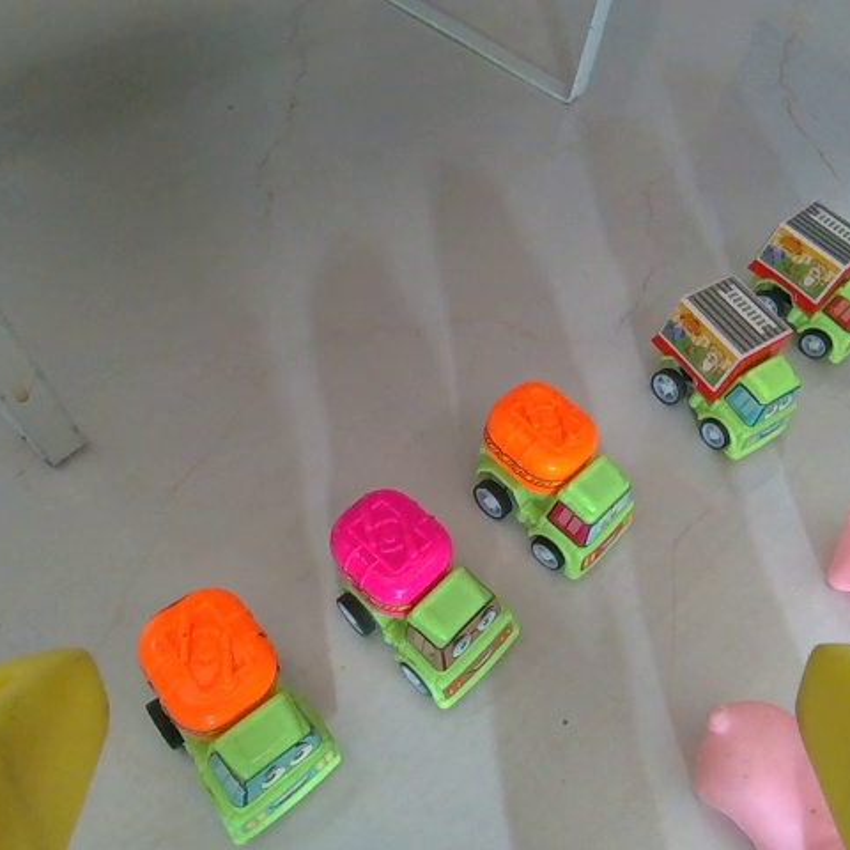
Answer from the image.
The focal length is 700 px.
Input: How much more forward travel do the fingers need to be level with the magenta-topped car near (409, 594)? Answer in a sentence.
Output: To be level with the magenta-topped car near (409, 594), the gripper must still advance 6 centimetres.
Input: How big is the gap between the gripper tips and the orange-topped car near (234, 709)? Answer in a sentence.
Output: Right now, the orange-topped car near (234, 709) is 7 centimetres from the gripper tips.
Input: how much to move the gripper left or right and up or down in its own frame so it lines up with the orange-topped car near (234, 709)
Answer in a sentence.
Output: The alignment correction needed for the orange-topped car near (234, 709) in the tool frame is 4 centimetres left and 5 centimetres down.
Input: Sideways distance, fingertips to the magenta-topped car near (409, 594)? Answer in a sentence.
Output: Laterally, the magenta-topped car near (409, 594) lies away from the gripper tips by 1 centimetre to the left.
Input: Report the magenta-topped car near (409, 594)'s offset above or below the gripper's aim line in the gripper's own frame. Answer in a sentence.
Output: In the gripper's own frame, the vertical correction needed to align with the magenta-topped car near (409, 594) is 4 centimetres down.
